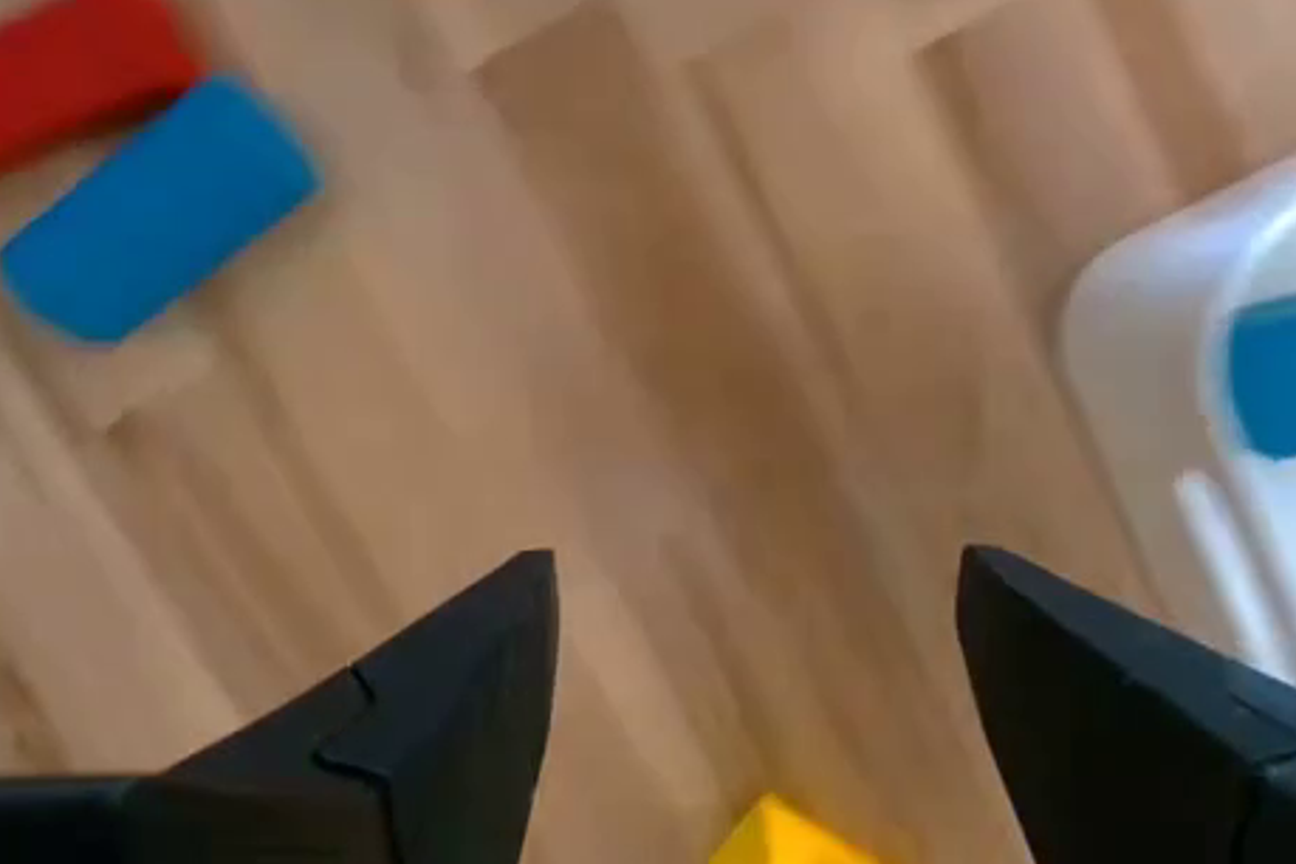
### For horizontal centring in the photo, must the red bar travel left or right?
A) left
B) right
B

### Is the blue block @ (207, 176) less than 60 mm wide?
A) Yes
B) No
A

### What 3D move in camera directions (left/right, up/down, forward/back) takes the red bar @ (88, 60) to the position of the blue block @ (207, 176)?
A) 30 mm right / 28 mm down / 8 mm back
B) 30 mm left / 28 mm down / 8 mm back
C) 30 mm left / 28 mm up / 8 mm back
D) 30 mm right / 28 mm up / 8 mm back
A

